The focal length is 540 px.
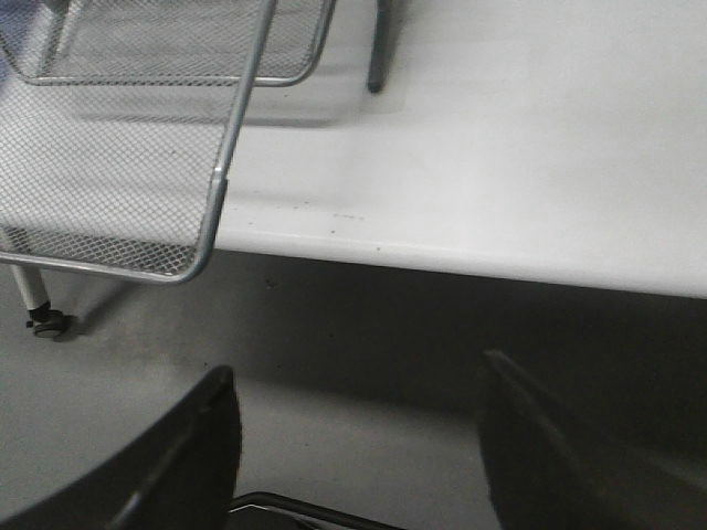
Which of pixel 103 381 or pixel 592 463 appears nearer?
pixel 592 463

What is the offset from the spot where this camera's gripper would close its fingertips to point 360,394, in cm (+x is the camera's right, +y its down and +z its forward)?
(1.7, 23.8, 91.6)

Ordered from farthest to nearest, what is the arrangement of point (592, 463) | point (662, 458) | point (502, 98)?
point (662, 458) > point (502, 98) > point (592, 463)

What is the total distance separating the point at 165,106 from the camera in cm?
40.1

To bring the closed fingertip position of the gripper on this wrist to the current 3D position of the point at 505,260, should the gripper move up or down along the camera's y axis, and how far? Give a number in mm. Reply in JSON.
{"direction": "up", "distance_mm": 28}

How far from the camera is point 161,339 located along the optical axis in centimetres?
118.9

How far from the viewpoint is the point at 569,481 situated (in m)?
0.069

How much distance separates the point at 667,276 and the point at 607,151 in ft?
0.252

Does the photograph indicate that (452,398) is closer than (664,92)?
No

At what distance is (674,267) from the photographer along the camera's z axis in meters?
0.283

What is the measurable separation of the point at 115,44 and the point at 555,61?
32.1 cm

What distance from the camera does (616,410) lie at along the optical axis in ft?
2.955

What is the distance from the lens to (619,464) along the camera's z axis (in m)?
0.071

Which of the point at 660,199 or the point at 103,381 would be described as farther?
the point at 103,381

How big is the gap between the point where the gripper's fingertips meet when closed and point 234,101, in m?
0.157

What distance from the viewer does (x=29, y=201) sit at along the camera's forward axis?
1.321ft

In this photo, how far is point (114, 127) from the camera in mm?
406

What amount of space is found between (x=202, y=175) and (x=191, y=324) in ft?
2.856

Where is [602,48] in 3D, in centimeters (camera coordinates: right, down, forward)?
(15.3, -12.3, 33.2)

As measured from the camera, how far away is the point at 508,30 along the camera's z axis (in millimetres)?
352

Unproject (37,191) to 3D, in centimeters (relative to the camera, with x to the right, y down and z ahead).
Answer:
(-23.0, -4.5, 40.4)

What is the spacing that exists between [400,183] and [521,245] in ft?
0.268

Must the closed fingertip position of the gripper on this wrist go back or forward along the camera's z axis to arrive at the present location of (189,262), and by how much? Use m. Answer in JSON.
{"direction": "forward", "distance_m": 0.129}

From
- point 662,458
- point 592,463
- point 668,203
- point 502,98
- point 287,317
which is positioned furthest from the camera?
point 287,317

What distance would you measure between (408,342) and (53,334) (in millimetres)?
821

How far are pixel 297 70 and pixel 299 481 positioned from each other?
0.869 meters

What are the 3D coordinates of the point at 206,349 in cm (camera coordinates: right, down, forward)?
(-30.4, 20.6, 115.3)
